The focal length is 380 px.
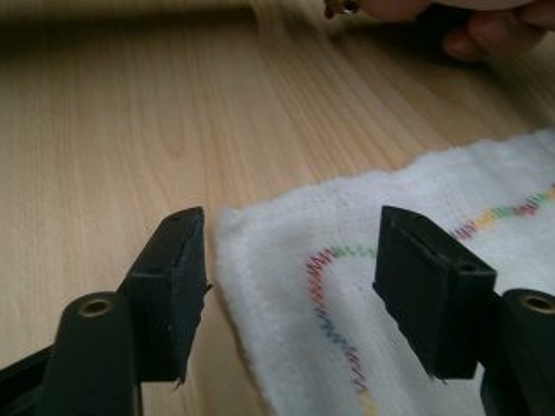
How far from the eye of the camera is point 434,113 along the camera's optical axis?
0.170m

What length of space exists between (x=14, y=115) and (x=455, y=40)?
19.0cm

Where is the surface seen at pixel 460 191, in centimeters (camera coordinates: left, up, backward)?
(-7.2, 0.7, -15.1)

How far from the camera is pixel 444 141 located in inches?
6.42

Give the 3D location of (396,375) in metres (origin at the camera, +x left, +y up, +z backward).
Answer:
(-0.036, -0.051, -0.115)

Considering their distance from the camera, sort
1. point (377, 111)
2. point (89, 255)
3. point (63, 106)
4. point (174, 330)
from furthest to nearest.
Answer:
point (377, 111)
point (63, 106)
point (89, 255)
point (174, 330)

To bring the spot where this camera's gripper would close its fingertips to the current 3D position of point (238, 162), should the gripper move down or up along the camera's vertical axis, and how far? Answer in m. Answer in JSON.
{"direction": "up", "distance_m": 0.024}

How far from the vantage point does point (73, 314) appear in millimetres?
61

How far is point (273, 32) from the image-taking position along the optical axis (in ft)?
0.599

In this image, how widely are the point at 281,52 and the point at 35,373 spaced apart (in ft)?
0.522

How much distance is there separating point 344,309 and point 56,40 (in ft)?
0.543

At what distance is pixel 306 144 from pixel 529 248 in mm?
92

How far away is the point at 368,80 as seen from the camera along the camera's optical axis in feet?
0.573

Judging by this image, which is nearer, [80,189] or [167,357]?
[167,357]

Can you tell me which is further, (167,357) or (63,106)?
(63,106)

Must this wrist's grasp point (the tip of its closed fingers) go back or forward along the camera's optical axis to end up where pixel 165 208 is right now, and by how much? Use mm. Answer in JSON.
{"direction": "forward", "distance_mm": 18}

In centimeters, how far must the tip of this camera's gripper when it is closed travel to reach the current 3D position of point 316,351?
3.8

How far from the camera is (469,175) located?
156 mm

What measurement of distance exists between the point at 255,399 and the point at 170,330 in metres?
0.052

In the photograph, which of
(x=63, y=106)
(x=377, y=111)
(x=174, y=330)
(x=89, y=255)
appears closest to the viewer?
(x=174, y=330)

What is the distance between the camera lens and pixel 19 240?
11.8 centimetres

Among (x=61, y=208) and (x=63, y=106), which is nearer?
(x=61, y=208)

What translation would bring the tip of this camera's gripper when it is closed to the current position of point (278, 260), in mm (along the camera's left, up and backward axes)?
(3, -11, -15)

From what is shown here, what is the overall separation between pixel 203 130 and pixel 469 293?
4.43 inches

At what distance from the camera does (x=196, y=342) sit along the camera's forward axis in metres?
0.112

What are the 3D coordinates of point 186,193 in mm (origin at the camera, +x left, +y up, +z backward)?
(33, 5, -135)

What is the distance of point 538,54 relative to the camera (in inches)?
7.89
